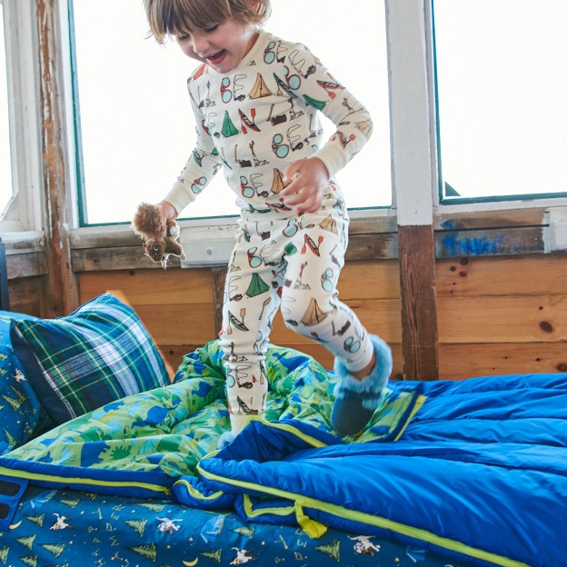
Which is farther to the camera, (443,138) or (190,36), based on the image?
(443,138)

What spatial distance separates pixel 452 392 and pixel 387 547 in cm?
78

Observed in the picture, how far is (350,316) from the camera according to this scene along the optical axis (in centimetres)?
137

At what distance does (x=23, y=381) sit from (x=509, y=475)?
3.42 ft

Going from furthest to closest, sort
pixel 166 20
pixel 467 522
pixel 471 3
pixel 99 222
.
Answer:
pixel 99 222 → pixel 471 3 → pixel 166 20 → pixel 467 522

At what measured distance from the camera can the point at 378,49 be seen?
2255mm

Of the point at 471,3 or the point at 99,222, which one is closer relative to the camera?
the point at 471,3

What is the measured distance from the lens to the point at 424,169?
2124 mm

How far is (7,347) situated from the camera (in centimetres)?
155

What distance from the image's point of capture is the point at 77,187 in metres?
2.54

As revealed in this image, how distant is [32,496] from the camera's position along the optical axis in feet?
4.06

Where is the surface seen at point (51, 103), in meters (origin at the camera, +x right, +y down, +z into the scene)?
(-0.88, -0.68, 2.47)

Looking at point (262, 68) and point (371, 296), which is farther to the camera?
point (371, 296)

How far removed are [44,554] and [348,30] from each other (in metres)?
1.85

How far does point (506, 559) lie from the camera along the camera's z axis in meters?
0.99

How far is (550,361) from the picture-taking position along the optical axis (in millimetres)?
2112

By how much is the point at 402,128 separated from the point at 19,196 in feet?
4.66

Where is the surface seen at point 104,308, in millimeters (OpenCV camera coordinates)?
(-502, 70, 1857)

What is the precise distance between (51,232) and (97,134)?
0.43 meters

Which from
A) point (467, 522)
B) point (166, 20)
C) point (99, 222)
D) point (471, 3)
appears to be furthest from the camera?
point (99, 222)

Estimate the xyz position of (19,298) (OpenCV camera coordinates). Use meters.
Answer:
(-0.95, 0.05, 2.35)

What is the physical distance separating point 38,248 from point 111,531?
1.54 m

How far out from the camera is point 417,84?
211 centimetres
